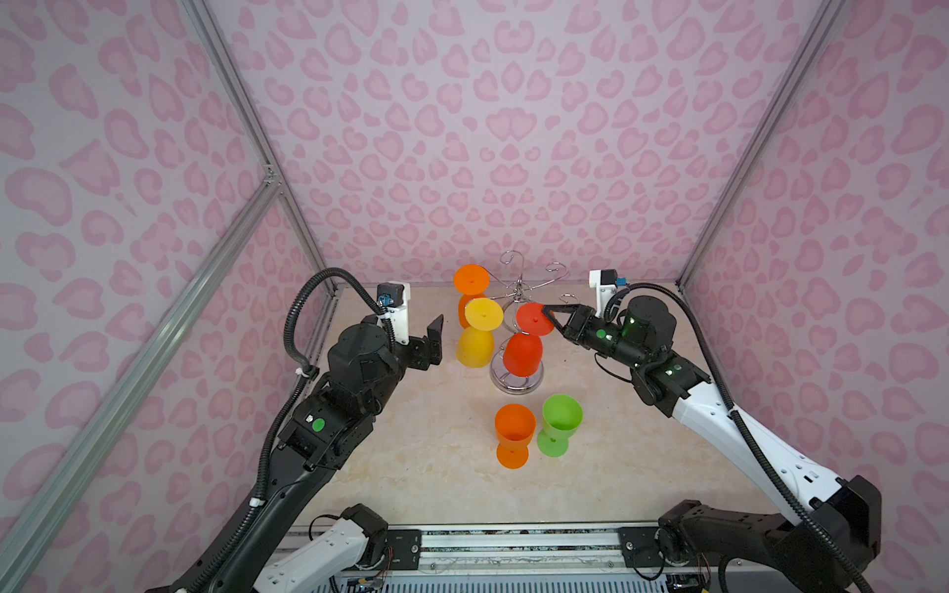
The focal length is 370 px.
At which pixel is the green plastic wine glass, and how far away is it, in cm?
(562, 413), 82.4 cm
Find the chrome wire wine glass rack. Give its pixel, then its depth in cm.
(509, 296), 76.6 cm
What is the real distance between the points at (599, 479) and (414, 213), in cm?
84.1
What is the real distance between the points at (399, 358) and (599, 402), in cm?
61.4
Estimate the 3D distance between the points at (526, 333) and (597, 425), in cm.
40.0
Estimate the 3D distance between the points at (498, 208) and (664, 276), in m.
0.627
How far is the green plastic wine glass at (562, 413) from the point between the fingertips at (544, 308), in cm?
26.4
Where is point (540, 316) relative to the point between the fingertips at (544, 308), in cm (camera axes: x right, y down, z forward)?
-0.9, 1.4, -0.8
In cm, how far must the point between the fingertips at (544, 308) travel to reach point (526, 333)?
6.9
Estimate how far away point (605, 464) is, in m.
0.864
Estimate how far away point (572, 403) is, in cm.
78.5
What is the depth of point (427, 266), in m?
1.210
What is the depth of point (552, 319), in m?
0.688
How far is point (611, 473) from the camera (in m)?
0.847
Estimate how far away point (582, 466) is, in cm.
85.7
